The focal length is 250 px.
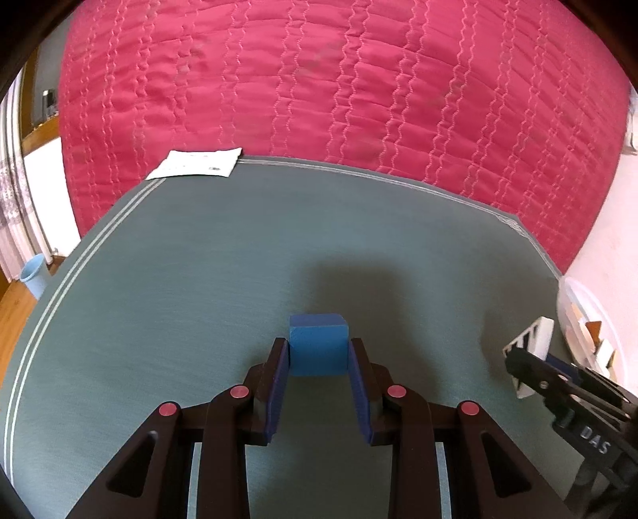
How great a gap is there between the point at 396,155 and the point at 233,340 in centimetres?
42.4

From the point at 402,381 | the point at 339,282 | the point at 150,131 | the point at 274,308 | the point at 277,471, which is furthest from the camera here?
the point at 150,131

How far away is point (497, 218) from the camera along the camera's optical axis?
0.411m

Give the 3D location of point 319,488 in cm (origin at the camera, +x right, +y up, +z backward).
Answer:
(-0.1, -10.9, -9.4)

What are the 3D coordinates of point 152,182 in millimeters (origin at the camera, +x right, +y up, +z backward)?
(-262, 153, -295)

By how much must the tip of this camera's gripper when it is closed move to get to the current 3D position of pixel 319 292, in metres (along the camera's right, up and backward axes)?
(-0.001, 0.025, -0.063)

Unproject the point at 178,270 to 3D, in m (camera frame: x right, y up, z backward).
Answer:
(-0.122, 0.008, -0.184)

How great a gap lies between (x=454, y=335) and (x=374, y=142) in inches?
14.28

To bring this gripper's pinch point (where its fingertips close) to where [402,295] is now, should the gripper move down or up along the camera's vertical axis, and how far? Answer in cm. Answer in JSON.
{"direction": "up", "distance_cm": 2.2}

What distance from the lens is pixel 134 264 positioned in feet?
0.588

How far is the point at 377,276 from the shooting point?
21.7cm

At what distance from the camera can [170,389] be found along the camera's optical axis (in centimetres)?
11.7

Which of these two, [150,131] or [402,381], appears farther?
[150,131]

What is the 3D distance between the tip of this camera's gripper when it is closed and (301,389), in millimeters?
33

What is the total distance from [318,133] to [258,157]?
0.374ft

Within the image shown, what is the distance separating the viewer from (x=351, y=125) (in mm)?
369

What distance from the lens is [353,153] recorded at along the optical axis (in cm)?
40.3

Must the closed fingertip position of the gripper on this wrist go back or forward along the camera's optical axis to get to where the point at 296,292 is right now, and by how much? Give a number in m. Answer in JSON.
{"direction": "forward", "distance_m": 0.059}

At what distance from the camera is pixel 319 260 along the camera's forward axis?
22.0 centimetres

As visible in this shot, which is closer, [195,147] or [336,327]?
[336,327]

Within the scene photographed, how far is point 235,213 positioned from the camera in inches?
10.10

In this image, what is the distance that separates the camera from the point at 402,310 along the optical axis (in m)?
0.193

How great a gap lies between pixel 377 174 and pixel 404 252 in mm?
228

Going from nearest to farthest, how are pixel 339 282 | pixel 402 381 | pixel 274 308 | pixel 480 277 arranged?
pixel 402 381, pixel 274 308, pixel 339 282, pixel 480 277

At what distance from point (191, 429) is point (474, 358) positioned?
19.9 cm

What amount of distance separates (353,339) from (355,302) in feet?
0.245

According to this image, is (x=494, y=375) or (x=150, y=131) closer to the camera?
(x=494, y=375)
